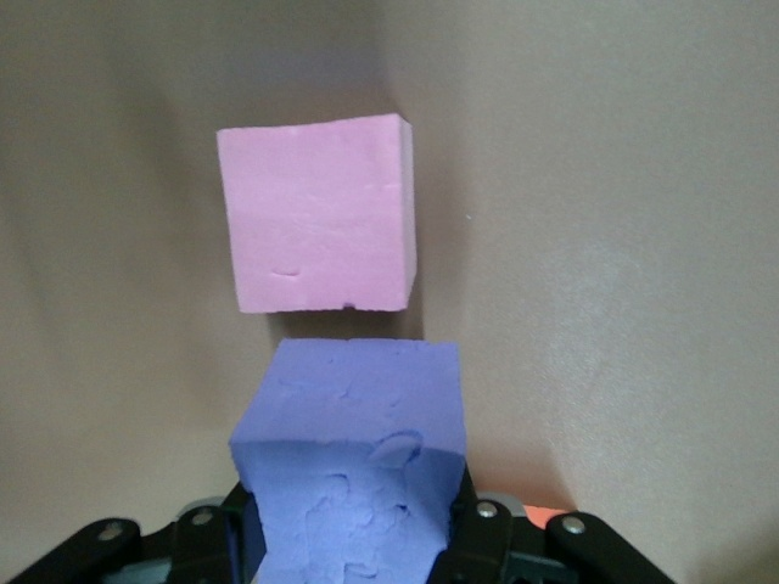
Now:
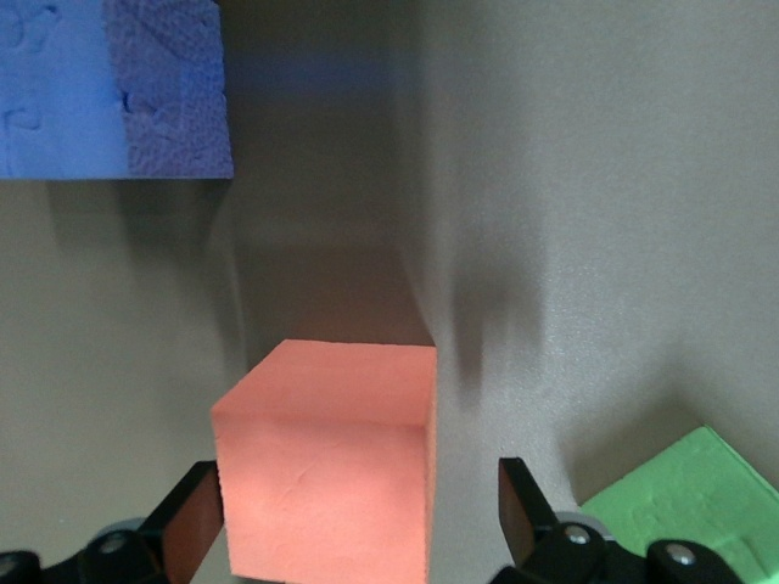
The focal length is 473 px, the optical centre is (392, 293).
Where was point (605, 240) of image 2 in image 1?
[727, 441]
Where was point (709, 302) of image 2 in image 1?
out of view
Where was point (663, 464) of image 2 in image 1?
out of view
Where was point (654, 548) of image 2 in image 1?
on the gripper
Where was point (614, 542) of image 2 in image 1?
on the gripper
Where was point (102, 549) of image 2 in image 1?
on the gripper
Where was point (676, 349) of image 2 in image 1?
out of view
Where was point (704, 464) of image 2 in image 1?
out of view
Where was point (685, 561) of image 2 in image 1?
on the gripper
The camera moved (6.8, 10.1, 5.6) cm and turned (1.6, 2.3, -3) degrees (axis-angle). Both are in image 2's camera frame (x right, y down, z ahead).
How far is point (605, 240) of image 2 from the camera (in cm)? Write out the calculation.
Match in image 1: (727, 441)
Lens distortion: small
Without the rotation = (727, 441) rotated by (-1.6, -2.3, 3) degrees = (694, 468)
Shift in y = 468 − 240 = 228 px
Pixels from centre = 468 − 293 = 175 px
Depth = (focal length × move down − pixels from centre × move ahead) / shift = (473 × 10.1 − 175 × 5.6) / 228 = (4777.3 − 980) / 228 = 3797.3 / 228 = 16.7 cm
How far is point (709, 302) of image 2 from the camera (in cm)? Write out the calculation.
Match in image 1: out of view, so can't triangulate
Depth ≈ 16.5 cm
